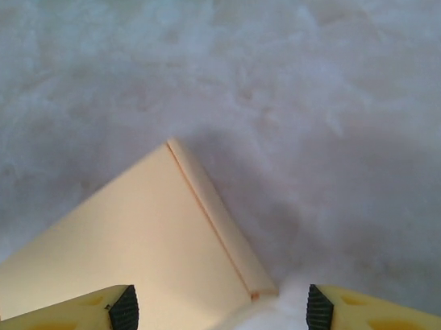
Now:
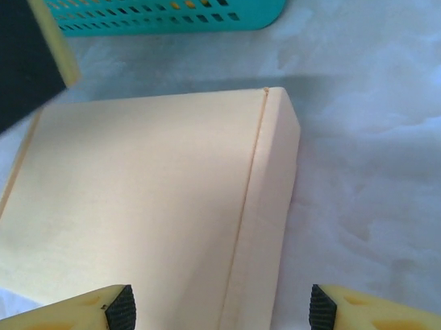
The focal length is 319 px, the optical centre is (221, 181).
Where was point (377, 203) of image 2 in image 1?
[258, 80]
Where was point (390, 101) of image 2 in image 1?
[273, 26]
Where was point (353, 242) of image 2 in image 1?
[243, 101]
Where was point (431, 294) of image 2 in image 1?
[278, 122]
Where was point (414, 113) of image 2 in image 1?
[284, 32]
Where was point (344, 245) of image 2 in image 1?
[238, 103]
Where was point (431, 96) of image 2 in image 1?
[294, 23]
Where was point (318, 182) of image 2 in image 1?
[228, 72]
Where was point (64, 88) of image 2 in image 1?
moved
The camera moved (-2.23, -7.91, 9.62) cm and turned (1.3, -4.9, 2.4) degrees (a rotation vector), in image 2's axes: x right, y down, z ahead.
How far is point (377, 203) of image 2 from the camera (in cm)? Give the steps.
Match in image 1: (258, 80)
Lens distortion: small
Corrected for the turn = (258, 80) rotated by (-1.3, 4.9, -2.4) degrees = (281, 85)
Shift in y = 85 - 203 = -118 px
Pixels from centre = 85 - 181 = -96 px
Depth = (focal length * move down - pixels from centre * move ahead) / shift = (319 * (-7.91) - (-96) * 9.62) / (-118) = (-2523.29 - (-923.52)) / (-118) = -1599.77 / (-118) = 13.6 cm
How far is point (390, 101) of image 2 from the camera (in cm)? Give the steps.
Match in image 1: (273, 26)
Lens distortion: small
Corrected for the turn = (273, 26) rotated by (-1.3, 4.9, -2.4) degrees = (294, 30)
Shift in x = 294 - 390 = -96 px
Pixels from centre = 294 - 221 = 73 px
Depth = (focal length * move right - pixels from centre * move ahead) / shift = (319 * (-2.23) - 73 * 9.62) / (-96) = (-711.37 - 702.26) / (-96) = -1413.63 / (-96) = 14.7 cm
